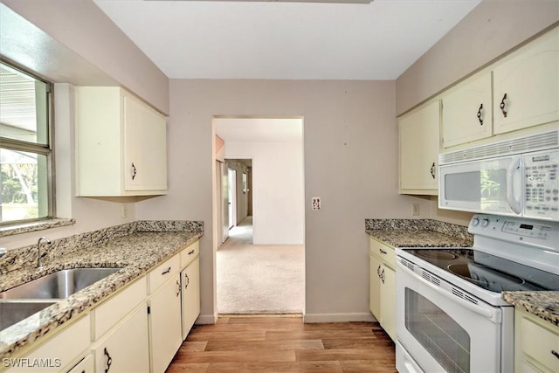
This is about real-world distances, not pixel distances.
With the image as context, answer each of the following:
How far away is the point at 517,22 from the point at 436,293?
57.9 inches

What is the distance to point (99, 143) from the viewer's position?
180 cm

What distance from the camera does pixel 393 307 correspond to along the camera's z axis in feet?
6.56

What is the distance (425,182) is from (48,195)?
279 cm

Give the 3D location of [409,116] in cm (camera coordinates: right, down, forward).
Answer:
(121, -65, 239)

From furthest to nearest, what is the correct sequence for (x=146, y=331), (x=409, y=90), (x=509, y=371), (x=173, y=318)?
(x=409, y=90) → (x=173, y=318) → (x=146, y=331) → (x=509, y=371)

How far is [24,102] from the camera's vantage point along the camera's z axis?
162cm

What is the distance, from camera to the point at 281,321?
2.54 metres

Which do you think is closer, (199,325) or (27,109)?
(27,109)

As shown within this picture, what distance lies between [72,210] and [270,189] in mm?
4339

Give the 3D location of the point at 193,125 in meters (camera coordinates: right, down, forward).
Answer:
(-0.85, -0.60, 2.53)

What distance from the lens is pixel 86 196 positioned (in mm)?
1815

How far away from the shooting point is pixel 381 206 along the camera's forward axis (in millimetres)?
2586

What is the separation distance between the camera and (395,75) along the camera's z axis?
2.48 m

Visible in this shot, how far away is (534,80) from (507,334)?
3.85 feet

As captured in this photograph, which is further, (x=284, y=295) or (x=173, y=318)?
(x=284, y=295)

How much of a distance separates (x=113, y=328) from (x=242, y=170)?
873 cm

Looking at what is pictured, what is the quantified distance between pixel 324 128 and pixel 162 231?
1.89 m

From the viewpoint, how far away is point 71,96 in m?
1.76

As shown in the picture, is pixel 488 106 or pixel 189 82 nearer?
pixel 488 106

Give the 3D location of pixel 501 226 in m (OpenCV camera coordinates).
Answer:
(1.32, 0.24, 1.53)

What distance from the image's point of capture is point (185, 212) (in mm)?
2537

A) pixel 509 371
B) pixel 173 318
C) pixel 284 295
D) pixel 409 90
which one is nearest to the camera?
pixel 509 371
